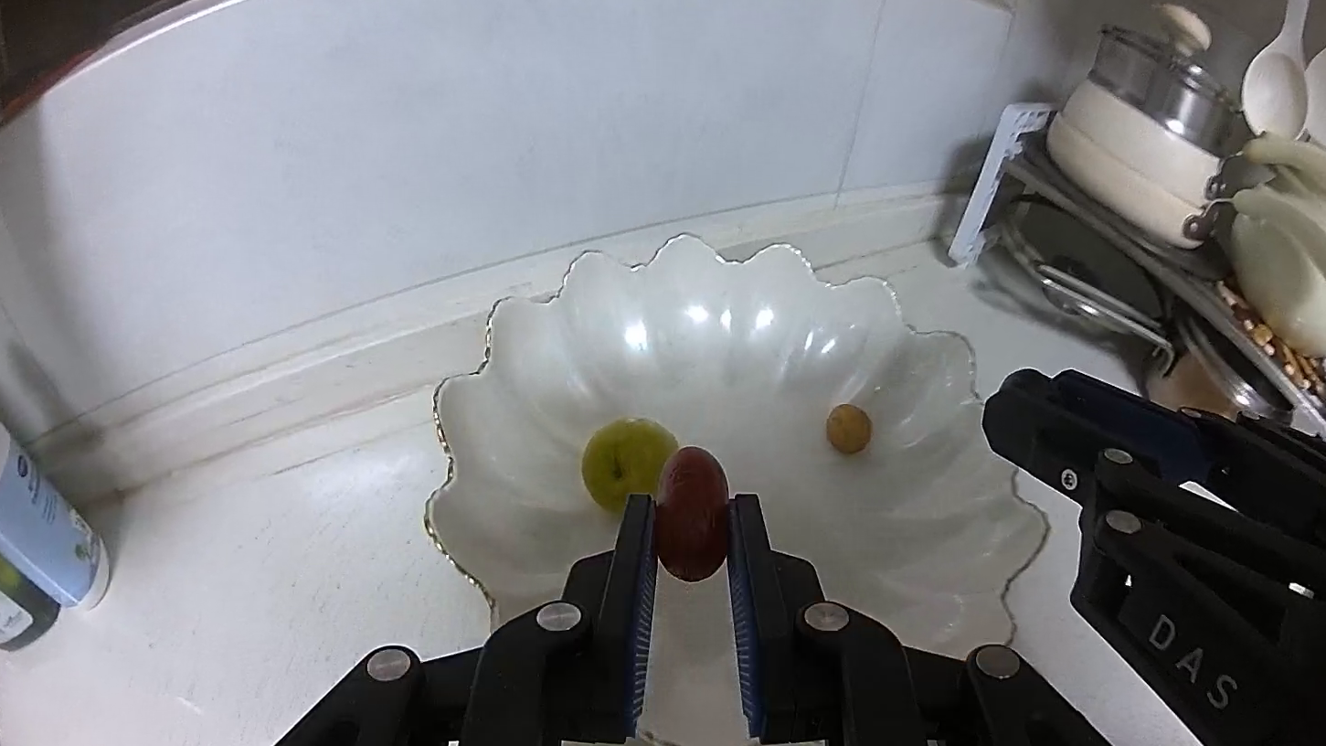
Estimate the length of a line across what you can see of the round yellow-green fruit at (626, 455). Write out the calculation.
Physical span ≈ 4.5 cm
Edges: (601, 508), (644, 420)
Span in pixels = √((644 − 601)² + (508 − 420)²) = 98 px
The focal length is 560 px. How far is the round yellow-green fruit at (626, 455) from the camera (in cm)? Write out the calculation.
Distance = focal length × physical span ÷ span in pixels = 560 × 4.5 ÷ 98 = 25.7 cm
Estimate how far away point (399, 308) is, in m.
0.297
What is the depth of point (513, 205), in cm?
29.9
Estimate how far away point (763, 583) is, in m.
0.089
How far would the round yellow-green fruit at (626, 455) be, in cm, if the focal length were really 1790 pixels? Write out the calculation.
Distance = focal length × physical span ÷ span in pixels = 1790 × 4.5 ÷ 98 = 82.2 cm
